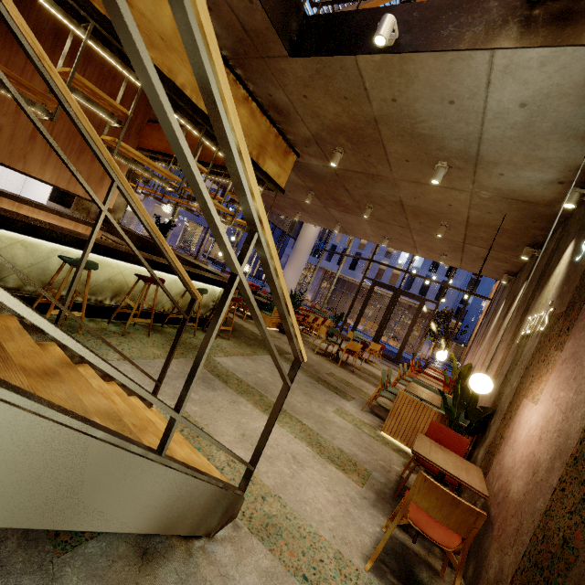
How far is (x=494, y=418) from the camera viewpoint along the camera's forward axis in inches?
153

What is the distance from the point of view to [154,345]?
452cm

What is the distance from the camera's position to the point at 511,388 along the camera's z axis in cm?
370

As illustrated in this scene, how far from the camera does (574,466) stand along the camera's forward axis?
1.67 m

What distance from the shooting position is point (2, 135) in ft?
16.0

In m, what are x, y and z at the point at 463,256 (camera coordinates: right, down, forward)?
(5.36, -1.13, 9.14)

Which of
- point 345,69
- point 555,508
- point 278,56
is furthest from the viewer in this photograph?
point 278,56

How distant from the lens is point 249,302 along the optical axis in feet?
4.53

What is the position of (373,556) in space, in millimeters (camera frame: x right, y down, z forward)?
(606, 1974, 2189)

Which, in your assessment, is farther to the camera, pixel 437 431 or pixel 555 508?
pixel 437 431

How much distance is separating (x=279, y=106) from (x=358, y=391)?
6214 mm

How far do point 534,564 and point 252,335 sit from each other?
678 centimetres

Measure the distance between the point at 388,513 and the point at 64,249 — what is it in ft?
16.7

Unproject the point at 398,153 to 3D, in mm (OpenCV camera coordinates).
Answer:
(1881, -2483, 5211)

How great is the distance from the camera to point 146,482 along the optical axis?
47.5 inches

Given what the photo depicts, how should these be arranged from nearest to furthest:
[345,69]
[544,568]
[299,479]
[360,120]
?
[544,568]
[299,479]
[345,69]
[360,120]

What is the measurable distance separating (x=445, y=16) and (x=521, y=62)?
0.95 metres

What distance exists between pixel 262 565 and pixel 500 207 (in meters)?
6.47

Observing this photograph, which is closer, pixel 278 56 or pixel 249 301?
pixel 249 301

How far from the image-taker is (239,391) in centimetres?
423

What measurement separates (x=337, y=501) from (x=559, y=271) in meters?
4.07

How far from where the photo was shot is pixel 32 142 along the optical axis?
521 cm

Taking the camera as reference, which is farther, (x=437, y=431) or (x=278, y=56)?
(x=278, y=56)
